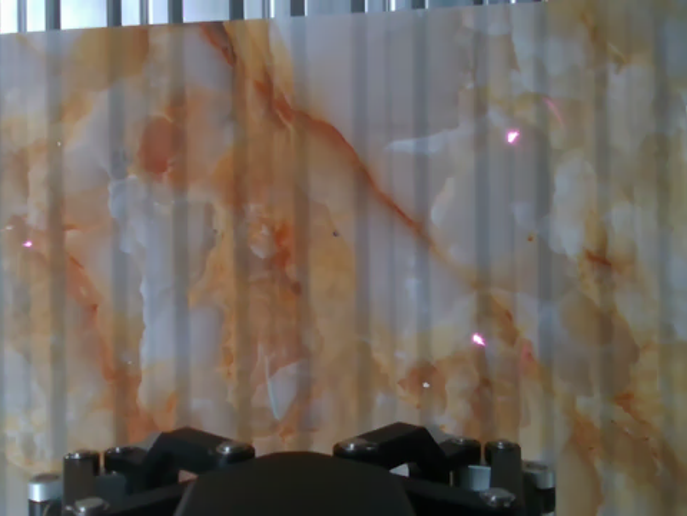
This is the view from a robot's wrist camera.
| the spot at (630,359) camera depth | 0.441 m. |
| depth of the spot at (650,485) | 0.442 m. |
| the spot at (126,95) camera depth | 0.414 m. |
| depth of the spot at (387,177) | 0.428 m. |
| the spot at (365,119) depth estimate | 0.426 m. |
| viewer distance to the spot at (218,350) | 0.420 m. |
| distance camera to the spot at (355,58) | 0.426 m. |
